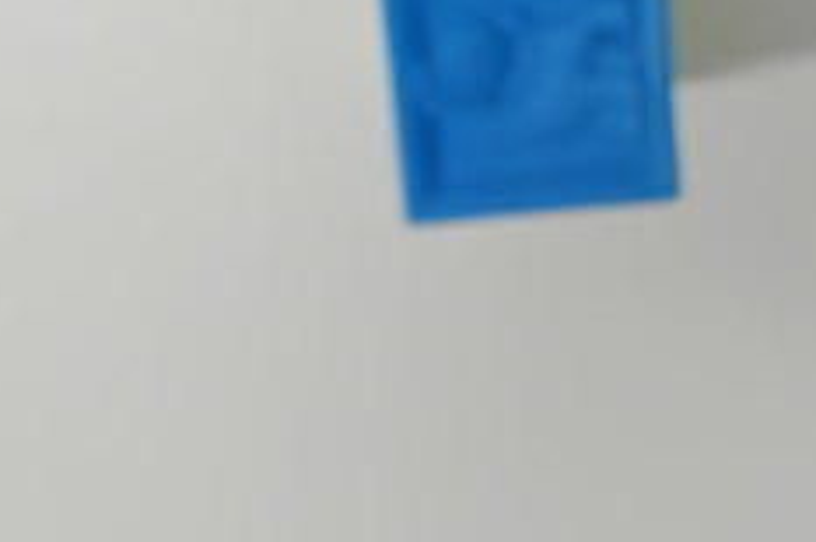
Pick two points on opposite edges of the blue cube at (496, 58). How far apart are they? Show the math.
Physical size ≈ 5.2 cm
Edges: (393, 69), (672, 42)
Size in pixels = √((672 - 393)² + (69 - 42)²) = 280 px
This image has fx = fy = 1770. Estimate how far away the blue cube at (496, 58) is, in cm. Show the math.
Depth = focal length · physical size / size in pixels = 1770 · 5.2 / 280 = 32.9 cm
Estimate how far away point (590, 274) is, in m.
0.451
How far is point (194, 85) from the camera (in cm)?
43.9
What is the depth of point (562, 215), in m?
0.447
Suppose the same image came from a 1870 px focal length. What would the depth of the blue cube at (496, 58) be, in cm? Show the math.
Depth = focal length · physical size / size in pixels = 1870 · 5.2 / 280 = 34.7 cm
